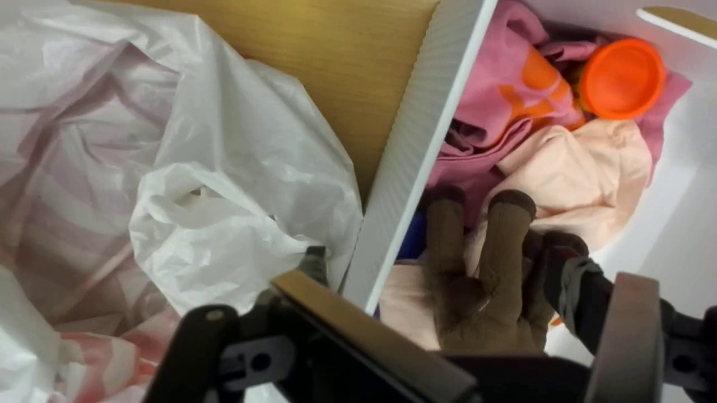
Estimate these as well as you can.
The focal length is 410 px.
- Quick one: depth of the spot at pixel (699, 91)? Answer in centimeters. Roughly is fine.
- That's 33 cm.
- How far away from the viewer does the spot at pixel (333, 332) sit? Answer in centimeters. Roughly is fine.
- It's roughly 9 cm from the lens.
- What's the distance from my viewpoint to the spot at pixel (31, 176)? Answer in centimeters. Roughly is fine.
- Maybe 34 cm.
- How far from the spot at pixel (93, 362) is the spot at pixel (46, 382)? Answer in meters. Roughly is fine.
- Somewhere around 0.04 m.
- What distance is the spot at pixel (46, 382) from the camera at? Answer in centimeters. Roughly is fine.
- Somewhere near 25 cm.
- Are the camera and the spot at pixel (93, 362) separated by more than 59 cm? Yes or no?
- no
